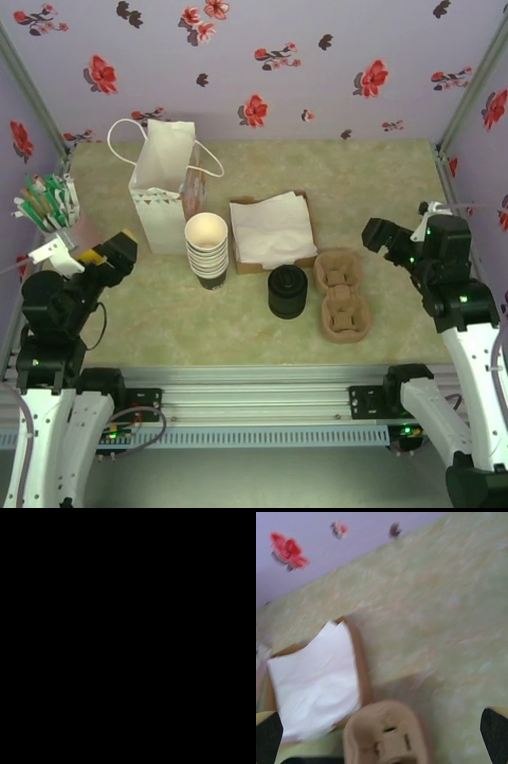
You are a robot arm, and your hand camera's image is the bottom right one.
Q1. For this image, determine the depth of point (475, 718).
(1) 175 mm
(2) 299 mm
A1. (2) 299 mm

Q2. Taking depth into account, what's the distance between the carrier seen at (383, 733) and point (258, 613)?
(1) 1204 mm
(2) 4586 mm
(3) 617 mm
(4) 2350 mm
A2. (3) 617 mm

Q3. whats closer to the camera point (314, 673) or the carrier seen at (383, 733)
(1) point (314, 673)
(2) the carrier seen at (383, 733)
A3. (2) the carrier seen at (383, 733)

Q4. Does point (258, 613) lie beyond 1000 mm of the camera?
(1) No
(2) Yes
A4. (1) No

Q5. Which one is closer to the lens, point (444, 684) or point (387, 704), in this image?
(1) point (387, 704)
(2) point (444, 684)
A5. (1) point (387, 704)

